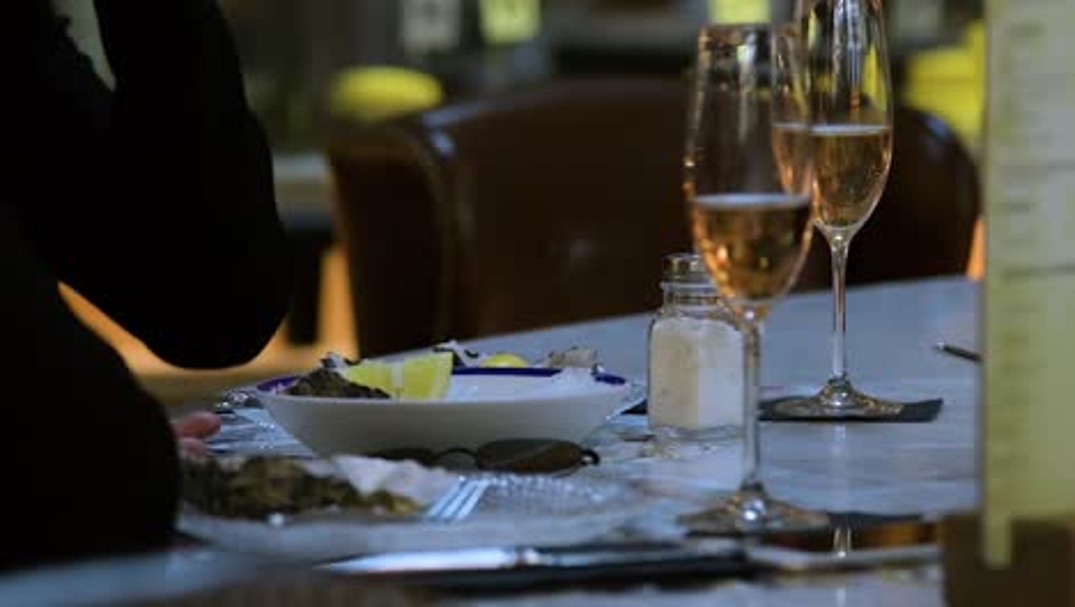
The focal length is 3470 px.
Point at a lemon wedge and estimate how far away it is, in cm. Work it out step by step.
Pixel: (405, 375)
Edge pixels: (343, 375), (451, 375)
Size in the image = 451 - 343 = 108 px
Actual size: about 5.3 cm
Depth = focal length * actual size / size in the image = 3470 * 5.3 / 108 = 170.3 cm
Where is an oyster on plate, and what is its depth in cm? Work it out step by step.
Pixel: (279, 488)
Edge pixels: (182, 479), (416, 502)
Size in the image = sqrt((416 - 182)^2 + (502 - 479)^2) = 235 px
Actual size: about 10.1 cm
Depth = focal length * actual size / size in the image = 3470 * 10.1 / 235 = 149.1 cm
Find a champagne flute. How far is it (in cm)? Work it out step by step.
Pixel: (749, 219)
Edge pixels: (745, 26), (754, 532)
Size in the image = sqrt((754 - 745)^2 + (532 - 26)^2) = 506 px
Actual size: about 22.0 cm
Depth = focal length * actual size / size in the image = 3470 * 22.0 / 506 = 150.9 cm
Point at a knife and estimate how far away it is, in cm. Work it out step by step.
Pixel: (557, 564)
Edge pixels: (318, 569), (745, 559)
Size in the image = sqrt((745 - 318)^2 + (569 - 559)^2) = 427 px
Actual size: about 17.6 cm
Depth = focal length * actual size / size in the image = 3470 * 17.6 / 427 = 143.0 cm
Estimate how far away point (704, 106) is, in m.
1.542
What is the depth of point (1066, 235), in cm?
135.4
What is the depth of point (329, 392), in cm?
169.3
